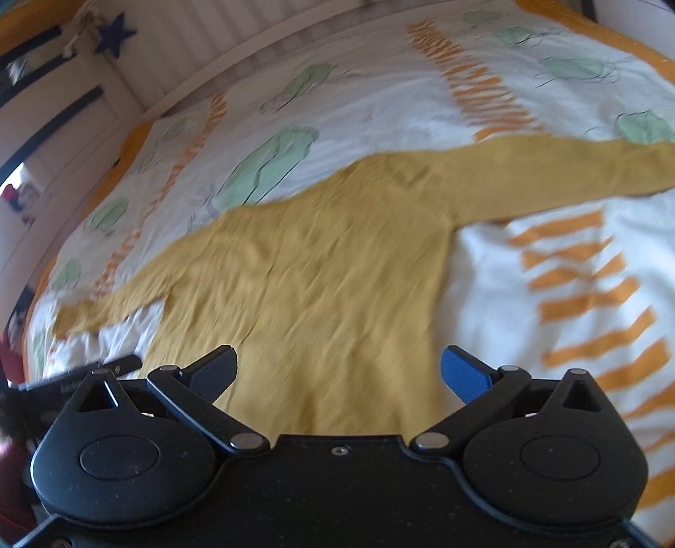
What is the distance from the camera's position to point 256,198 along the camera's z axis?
521 mm

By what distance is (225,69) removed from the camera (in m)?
1.078

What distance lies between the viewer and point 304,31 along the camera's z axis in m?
0.973

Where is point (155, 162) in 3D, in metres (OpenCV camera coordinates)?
(-0.657, -0.402, 0.921)

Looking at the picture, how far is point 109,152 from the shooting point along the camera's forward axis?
3.474ft

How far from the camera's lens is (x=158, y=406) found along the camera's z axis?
3.03 inches

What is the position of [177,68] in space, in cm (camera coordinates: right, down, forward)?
(-76.3, -96.9, 107.9)

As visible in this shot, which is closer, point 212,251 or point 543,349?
point 543,349

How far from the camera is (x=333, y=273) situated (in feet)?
1.035

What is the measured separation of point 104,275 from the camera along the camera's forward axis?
2.082ft

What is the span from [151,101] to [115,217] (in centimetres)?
84.1

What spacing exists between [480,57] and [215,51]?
1116 millimetres

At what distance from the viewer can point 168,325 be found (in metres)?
0.399

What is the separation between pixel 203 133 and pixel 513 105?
1059 mm

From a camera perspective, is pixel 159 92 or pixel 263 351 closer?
pixel 263 351

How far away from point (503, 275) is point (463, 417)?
201 mm

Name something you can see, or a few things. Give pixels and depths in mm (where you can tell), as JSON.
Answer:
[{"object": "blue star", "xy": [114, 32]}, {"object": "mustard sweater", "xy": [320, 269], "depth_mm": 325}]

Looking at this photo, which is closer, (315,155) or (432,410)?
(432,410)
